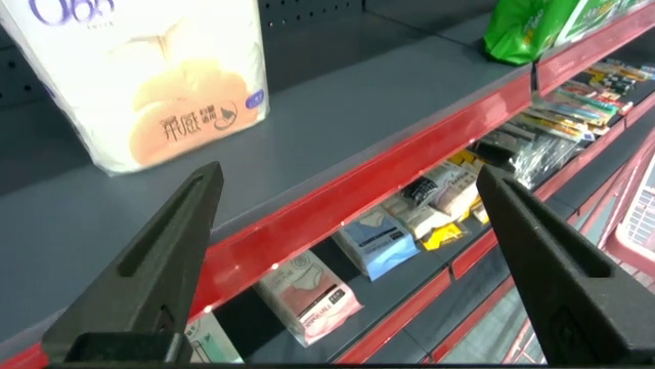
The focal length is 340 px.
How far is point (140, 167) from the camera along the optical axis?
0.278 meters

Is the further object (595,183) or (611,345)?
(595,183)

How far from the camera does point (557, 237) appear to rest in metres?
0.096

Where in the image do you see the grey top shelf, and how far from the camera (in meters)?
(339,113), 0.335 meters

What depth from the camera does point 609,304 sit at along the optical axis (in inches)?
2.90

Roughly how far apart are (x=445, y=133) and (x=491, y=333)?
37.78 inches

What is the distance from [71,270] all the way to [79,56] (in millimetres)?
136

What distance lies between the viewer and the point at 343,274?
2.203 ft

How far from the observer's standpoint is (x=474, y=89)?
35.9cm

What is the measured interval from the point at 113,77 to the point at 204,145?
89 millimetres

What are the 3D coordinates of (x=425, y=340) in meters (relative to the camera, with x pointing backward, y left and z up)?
(-0.940, -0.274, -0.424)

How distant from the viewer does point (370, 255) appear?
25.60 inches

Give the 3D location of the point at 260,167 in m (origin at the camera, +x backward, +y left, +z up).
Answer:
(-0.278, 0.054, 0.017)

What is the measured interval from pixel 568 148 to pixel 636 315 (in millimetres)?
1010

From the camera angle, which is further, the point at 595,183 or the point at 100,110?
the point at 595,183

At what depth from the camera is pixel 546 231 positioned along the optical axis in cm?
9.8

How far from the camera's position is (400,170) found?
0.312 metres

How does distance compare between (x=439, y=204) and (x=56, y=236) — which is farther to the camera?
(x=439, y=204)
